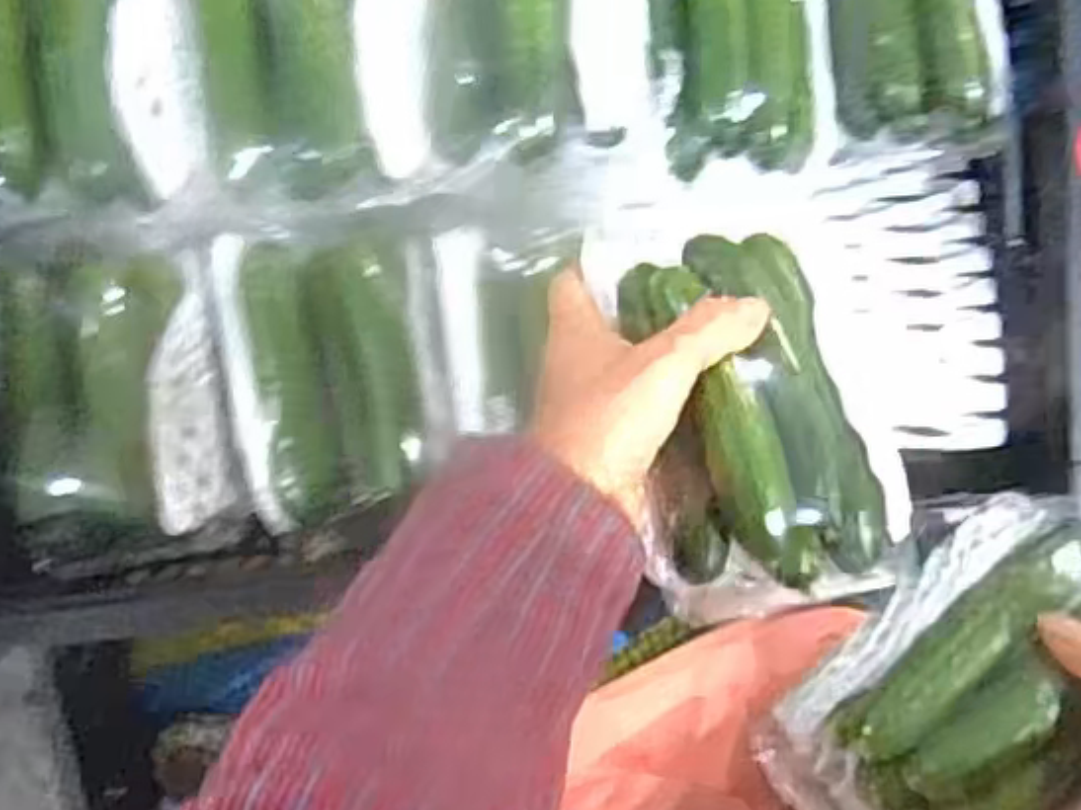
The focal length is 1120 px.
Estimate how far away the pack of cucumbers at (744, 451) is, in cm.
46.4
